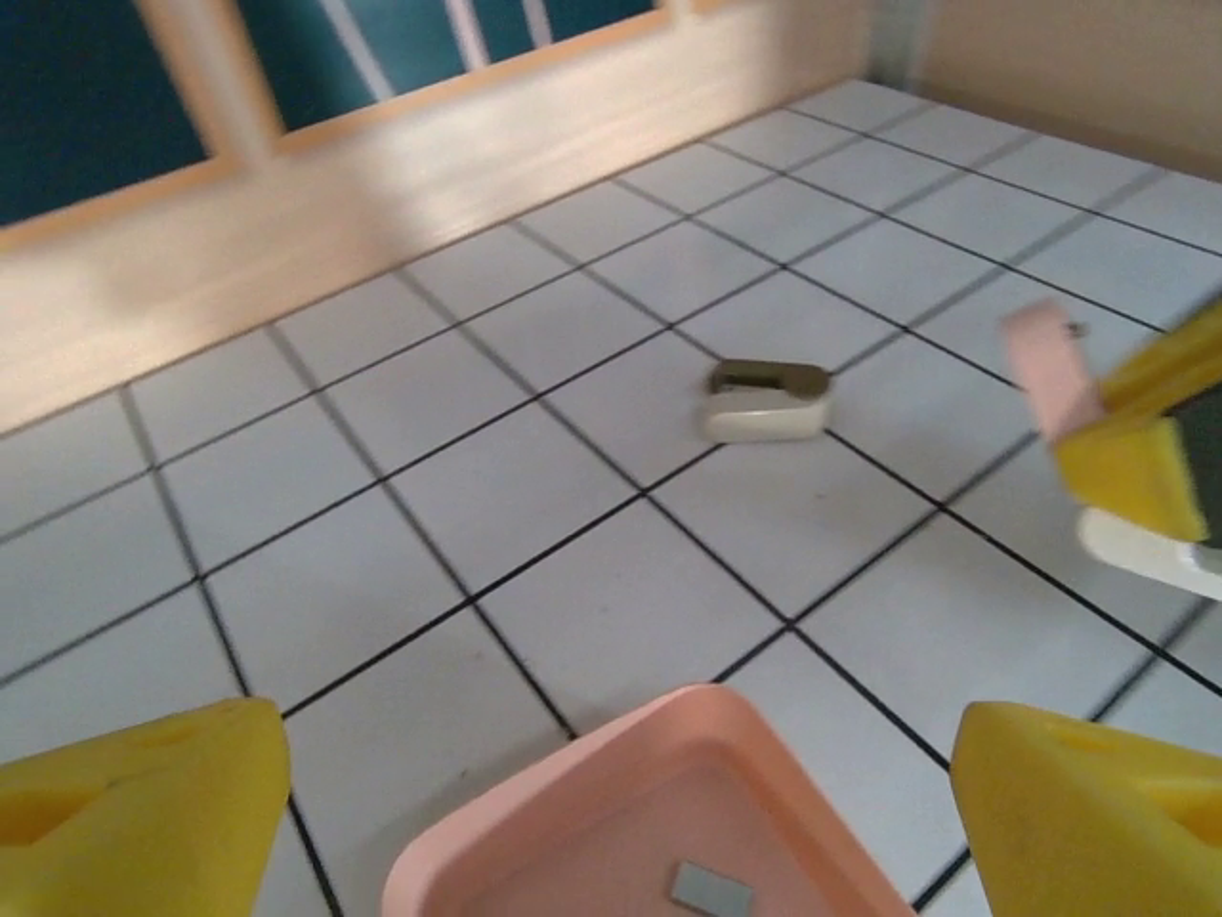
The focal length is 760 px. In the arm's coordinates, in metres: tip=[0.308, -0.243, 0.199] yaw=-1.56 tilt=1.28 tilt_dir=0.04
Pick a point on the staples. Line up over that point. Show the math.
Staples: at (711, 885)
Spot straight below the gripper: below the picture
Error right in the picture ≈ 0.015 m
Error up in the picture ≈ 0.041 m
Picture right, in the arm's axes = (cos(yaw), sin(yaw)) = (cos(-1.56), sin(-1.56)) = (0.011, -1.000)
Picture up, in the arm's axes = (-sin(yaw), cos(yaw)) = (1.000, 0.011)
Move = error right × picture right + error up × picture up = 0.015 × (0.011, -1.000) + 0.041 × (1.000, 0.011) = (0.041, -0.015) m
Goal = tip + move = (0.308, -0.243) + (0.041, -0.015) = (0.349, -0.258) m
Length of the move = √(0.041² + (-0.015)²) = 0.044 m
Lined up to begin with (within 0.02 m)? 0.044 ≥ 0.02, so no
